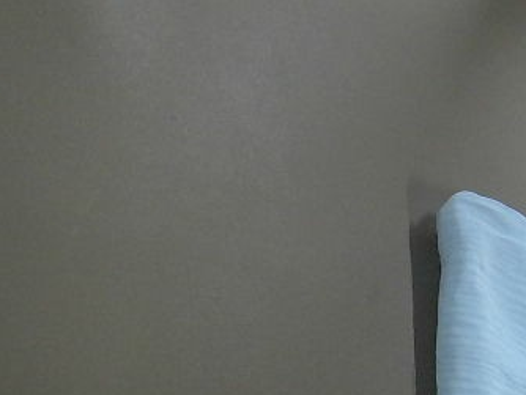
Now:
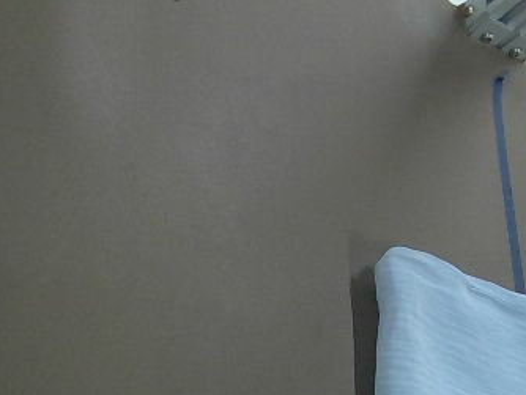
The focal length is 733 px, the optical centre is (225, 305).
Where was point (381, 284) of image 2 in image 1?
[445, 233]
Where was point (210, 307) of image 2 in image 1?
[257, 263]
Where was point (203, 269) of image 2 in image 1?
[249, 221]
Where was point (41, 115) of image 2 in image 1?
[68, 47]
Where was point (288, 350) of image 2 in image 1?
[343, 310]
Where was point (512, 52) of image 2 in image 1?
out of view
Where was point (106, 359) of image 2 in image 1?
[144, 321]
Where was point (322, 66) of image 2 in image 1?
out of view
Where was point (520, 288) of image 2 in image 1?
out of view
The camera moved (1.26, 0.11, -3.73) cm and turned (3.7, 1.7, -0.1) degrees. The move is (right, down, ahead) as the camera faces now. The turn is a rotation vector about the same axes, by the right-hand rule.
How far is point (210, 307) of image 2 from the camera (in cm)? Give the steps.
Same point in image 1: (257, 263)
Lens distortion: small
Corrected for the turn = (257, 263) rotated by (-3.7, -1.7, 0.1) degrees = (235, 310)
Parallax in x = 235 − 210 = 25 px
Pixels from centre = 235 − 225 = 10 px
Depth = (focal length × move right − pixels from centre × move ahead) / parallax = (733 × 1.26 − 10 × (-3.73)) / 25 = (923.58 − (-37.3)) / 25 = 960.88 / 25 = 38.4 cm
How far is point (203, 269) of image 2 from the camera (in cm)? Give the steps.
Same point in image 1: (249, 221)
Lens distortion: small
Corrected for the turn = (249, 221) rotated by (-3.7, -1.7, 0.1) degrees = (227, 269)
Parallax in x = 227 − 203 = 24 px
Pixels from centre = 227 − 225 = 2 px
Depth = (focal length × move right − pixels from centre × move ahead) / parallax = (733 × 1.26 − 2 × (-3.73)) / 24 = (923.58 − (-7.46)) / 24 = 931.04 / 24 = 38.8 cm
